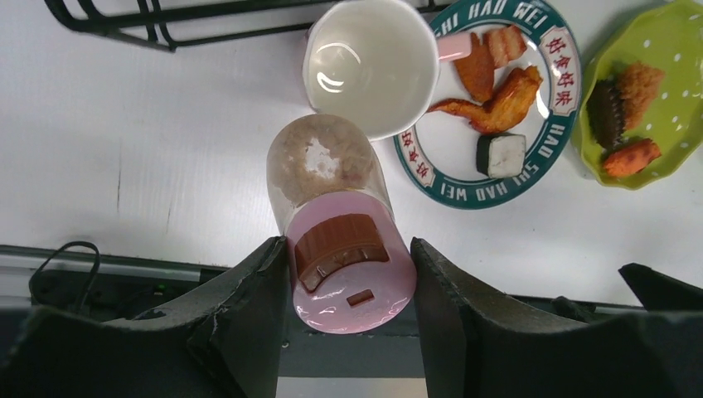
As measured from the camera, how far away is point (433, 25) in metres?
0.295

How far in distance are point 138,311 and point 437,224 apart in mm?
300

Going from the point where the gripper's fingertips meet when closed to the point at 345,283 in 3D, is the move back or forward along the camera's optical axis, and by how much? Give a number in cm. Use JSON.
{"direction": "back", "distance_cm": 2.9}

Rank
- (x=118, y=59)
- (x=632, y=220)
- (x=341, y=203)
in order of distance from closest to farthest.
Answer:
1. (x=341, y=203)
2. (x=118, y=59)
3. (x=632, y=220)

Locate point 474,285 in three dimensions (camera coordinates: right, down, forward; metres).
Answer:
(0.031, 0.022, 0.093)

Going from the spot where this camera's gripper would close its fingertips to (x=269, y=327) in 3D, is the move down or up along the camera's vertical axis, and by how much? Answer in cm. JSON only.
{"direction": "down", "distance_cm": 2.0}

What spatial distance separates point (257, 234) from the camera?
1.132 feet

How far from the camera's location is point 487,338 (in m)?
0.066

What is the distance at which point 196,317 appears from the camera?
69mm

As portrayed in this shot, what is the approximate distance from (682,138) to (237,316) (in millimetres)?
546

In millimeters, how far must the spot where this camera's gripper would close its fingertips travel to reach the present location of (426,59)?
132

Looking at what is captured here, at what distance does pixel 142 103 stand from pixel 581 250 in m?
0.515

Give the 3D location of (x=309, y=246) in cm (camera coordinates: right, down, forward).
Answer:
(-1.6, 1.5, 12.4)

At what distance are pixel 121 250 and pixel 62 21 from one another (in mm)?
183

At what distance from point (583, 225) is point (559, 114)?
165 mm

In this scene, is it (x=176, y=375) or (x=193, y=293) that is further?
(x=193, y=293)

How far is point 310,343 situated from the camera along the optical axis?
40.8cm

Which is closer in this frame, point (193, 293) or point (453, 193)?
point (193, 293)

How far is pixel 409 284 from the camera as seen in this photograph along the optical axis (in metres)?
0.129

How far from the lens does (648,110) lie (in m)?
0.398

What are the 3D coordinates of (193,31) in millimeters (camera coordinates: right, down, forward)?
(-124, -131, 272)

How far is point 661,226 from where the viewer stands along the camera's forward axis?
0.485 m

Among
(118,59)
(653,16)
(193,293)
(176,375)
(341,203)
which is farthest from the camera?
(653,16)

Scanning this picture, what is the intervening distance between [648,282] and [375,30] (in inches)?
11.51

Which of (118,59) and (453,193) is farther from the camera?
(453,193)

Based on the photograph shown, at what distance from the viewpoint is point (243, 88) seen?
295 millimetres

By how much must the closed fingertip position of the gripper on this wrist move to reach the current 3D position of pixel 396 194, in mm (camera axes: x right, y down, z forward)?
(43, -27, 217)
